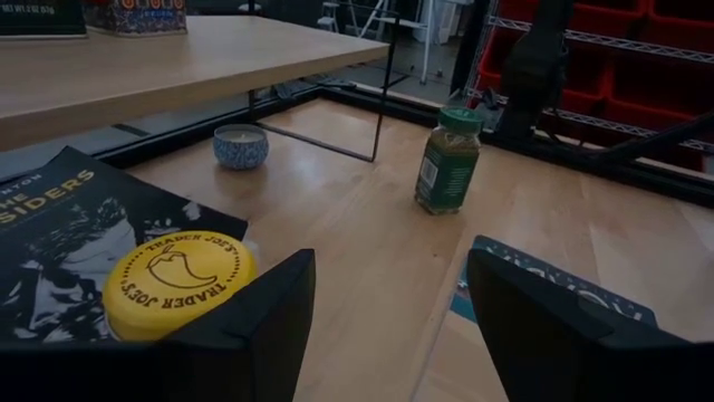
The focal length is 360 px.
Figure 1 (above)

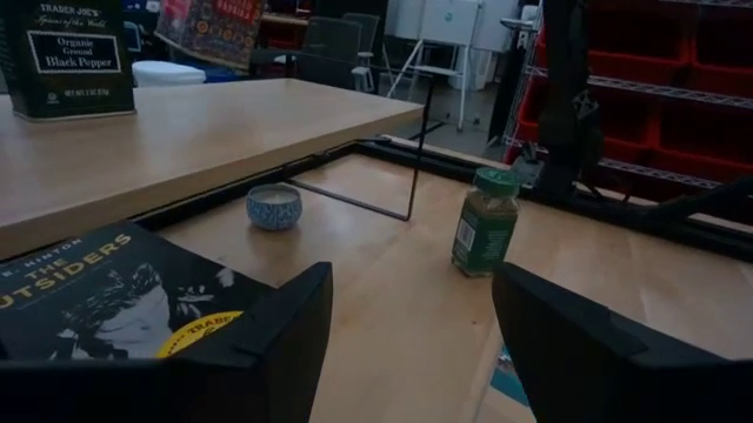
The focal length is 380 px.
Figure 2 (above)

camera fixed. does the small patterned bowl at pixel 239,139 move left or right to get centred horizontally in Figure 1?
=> right
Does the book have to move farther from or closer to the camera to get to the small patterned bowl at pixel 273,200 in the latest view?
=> farther
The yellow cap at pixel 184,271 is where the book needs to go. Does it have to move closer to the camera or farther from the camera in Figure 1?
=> closer
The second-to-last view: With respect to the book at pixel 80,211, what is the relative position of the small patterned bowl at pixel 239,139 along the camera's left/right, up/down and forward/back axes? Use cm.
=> right: 7.4 cm / up: 7.9 cm / forward: 13.9 cm
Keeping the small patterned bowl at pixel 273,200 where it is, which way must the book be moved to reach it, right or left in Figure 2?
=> right
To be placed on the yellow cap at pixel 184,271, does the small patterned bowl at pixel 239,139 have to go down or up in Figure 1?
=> down
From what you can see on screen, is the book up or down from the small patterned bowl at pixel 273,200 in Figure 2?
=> down
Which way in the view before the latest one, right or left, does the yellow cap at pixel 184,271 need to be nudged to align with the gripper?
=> right
